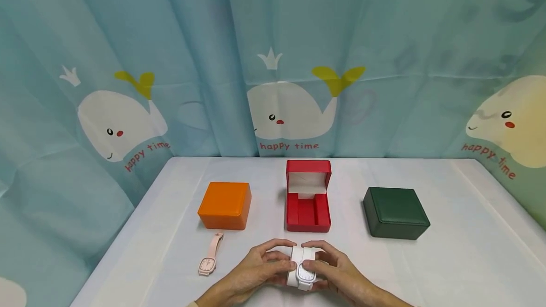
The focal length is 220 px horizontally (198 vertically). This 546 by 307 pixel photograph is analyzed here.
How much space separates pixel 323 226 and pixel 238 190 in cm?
21.9

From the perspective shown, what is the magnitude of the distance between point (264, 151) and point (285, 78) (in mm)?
282

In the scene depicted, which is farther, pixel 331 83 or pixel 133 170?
pixel 133 170

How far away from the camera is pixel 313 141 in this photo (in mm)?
663

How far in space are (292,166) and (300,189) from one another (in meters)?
0.106

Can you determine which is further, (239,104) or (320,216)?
(239,104)

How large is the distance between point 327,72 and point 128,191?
2.169 ft

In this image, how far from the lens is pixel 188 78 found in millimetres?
541

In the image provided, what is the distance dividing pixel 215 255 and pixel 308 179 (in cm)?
28.9

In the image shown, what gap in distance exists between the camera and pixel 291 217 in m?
0.513

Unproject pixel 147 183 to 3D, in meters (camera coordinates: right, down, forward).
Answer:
(-0.417, 0.111, 0.734)

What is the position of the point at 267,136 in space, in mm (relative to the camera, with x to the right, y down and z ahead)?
(-16, -55, 654)

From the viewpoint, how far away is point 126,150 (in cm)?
65.0

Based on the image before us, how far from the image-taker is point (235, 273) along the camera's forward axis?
36.2 cm

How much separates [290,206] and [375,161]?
34.0 cm

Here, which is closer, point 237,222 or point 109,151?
point 237,222

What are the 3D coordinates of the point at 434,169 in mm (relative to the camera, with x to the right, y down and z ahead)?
(473, 52, 639)

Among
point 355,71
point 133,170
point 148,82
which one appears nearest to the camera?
point 355,71

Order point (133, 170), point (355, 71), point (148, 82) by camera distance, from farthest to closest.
1. point (133, 170)
2. point (148, 82)
3. point (355, 71)

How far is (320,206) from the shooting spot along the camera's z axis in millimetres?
534

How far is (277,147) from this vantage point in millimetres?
694

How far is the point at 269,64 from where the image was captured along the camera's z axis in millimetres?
480

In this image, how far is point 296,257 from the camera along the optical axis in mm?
394
